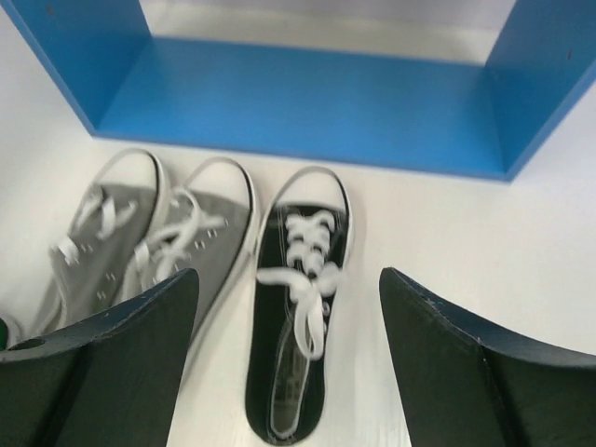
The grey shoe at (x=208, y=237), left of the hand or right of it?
left

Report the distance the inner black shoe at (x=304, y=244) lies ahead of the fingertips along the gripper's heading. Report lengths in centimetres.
10.2

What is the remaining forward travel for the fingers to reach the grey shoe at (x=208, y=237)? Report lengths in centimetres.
12.0

